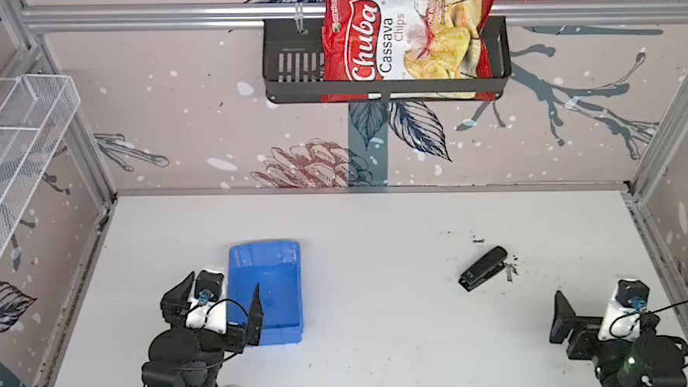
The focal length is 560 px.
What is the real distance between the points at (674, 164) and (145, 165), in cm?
113.7
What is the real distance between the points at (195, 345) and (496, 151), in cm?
81.4
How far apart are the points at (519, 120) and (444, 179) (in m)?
0.20
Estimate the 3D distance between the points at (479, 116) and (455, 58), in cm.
27.9
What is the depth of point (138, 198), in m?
1.26
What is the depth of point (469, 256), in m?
1.10
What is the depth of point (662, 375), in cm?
64.1
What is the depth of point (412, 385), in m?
0.95
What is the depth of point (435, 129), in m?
1.18
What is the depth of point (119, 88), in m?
1.08
